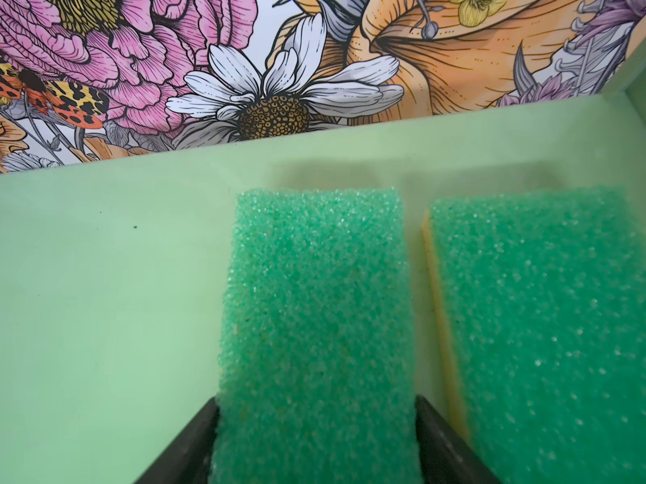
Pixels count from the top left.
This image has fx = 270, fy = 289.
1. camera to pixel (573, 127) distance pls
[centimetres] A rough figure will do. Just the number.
14
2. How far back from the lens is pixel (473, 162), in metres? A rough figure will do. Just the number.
0.14
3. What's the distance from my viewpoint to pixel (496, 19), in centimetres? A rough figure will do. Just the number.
28
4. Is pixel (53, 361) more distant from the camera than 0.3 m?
No
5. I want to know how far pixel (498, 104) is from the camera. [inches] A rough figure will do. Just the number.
14
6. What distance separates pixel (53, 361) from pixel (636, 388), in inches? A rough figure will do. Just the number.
9
